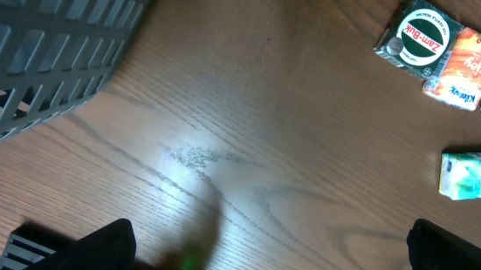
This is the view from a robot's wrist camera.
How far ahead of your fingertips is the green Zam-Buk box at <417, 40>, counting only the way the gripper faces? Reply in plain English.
233 millimeters forward.

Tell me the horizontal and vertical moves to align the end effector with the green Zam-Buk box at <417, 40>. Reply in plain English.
Translate 152 millimeters to the right and 34 millimeters up.

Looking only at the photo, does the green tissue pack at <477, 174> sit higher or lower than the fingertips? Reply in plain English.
In the photo, the green tissue pack at <477, 174> appears higher than the fingertips.

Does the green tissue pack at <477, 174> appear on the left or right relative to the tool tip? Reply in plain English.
Right for the green tissue pack at <477, 174>.

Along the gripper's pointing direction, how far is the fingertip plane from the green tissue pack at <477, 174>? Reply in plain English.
The green tissue pack at <477, 174>: 197 millimeters.

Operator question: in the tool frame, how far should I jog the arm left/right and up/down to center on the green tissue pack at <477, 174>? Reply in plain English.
The alignment correction needed for the green tissue pack at <477, 174> in gripper coordinates is 237 millimeters to the right and 107 millimeters down.

